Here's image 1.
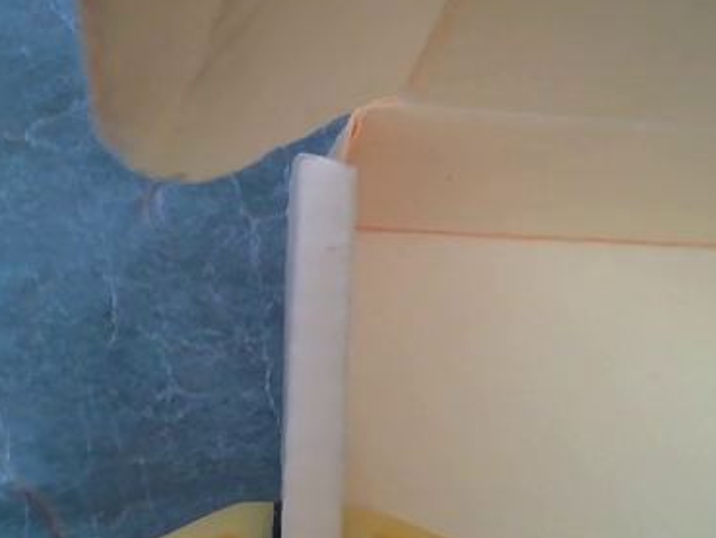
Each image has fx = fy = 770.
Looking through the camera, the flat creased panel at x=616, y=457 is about 12 centimeters away.
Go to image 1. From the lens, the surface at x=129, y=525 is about 13 centimeters away.
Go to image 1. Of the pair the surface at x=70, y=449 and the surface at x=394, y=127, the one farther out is the surface at x=70, y=449.
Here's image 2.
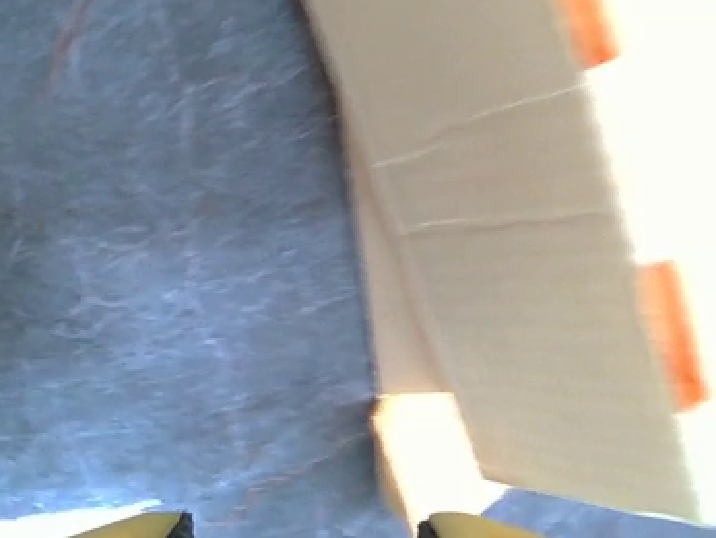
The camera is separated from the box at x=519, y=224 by 11 centimeters.
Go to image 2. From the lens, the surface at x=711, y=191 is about 10 centimeters away.
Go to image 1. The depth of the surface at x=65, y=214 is 13 centimeters.
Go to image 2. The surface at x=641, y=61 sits 9 centimeters from the camera.
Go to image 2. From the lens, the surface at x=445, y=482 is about 17 centimeters away.
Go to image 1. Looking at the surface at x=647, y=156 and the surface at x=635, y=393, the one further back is the surface at x=635, y=393.
